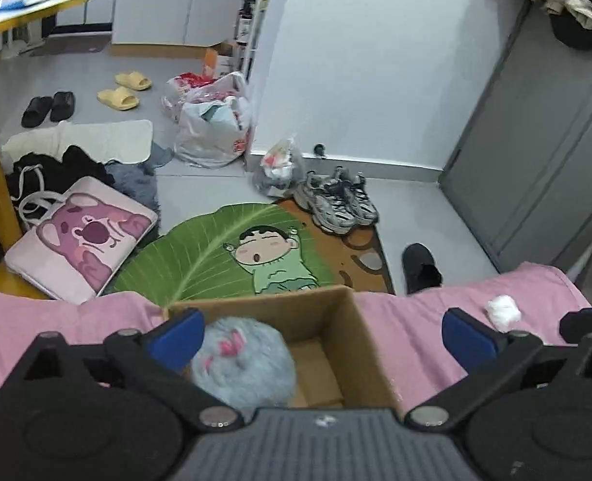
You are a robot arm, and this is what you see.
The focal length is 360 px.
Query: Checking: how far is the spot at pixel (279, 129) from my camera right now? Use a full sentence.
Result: The z-distance from the camera to the spot at pixel (279, 129) is 126.8 cm.
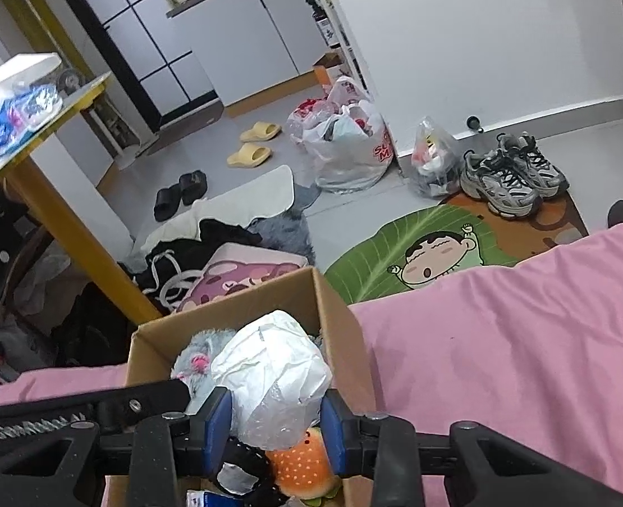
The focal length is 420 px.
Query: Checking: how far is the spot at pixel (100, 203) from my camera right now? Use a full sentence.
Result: The z-distance from the camera to the spot at pixel (100, 203) is 157.5 cm.
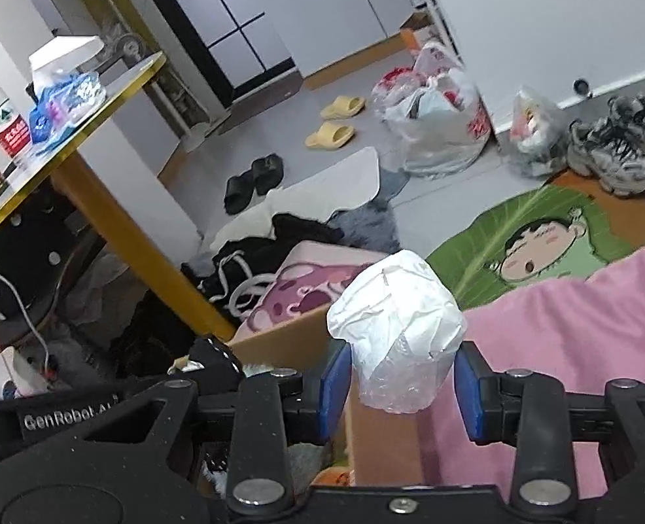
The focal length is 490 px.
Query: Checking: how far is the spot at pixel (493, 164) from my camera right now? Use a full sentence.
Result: The z-distance from the camera to the spot at pixel (493, 164) is 122.9 cm.
